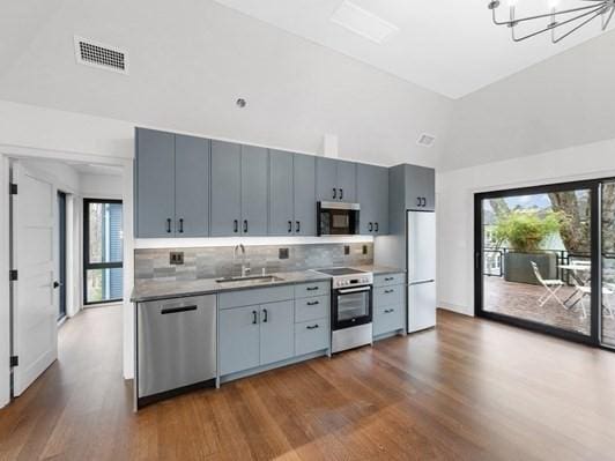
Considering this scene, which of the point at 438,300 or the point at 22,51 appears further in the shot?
the point at 438,300

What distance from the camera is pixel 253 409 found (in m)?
2.45

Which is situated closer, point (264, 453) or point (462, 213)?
point (264, 453)

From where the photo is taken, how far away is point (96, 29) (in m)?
2.36

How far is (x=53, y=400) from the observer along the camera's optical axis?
8.69ft

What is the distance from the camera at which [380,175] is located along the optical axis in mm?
4213

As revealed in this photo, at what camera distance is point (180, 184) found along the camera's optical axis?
2.92 metres

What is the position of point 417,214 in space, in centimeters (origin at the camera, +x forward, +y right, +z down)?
(415, 165, -24)

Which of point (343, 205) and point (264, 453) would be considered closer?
point (264, 453)

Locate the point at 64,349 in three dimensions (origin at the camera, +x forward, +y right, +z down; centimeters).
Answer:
(377, -309, 152)

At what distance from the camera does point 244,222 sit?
3248 millimetres

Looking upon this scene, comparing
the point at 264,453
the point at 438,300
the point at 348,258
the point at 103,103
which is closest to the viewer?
the point at 264,453

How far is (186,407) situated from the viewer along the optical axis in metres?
2.50

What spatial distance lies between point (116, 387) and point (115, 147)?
2362 millimetres

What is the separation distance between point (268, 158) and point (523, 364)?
3.72 m

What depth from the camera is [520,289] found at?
452cm

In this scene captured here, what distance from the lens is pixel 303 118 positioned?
354 cm

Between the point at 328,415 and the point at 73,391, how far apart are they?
7.99 ft

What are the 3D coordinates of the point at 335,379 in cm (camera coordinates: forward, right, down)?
(290, 30, 152)

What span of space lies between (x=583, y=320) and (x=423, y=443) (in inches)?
137

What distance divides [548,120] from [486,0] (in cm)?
211

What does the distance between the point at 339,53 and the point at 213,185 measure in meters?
1.96

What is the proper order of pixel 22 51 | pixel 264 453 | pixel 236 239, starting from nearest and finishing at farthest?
pixel 264 453
pixel 22 51
pixel 236 239
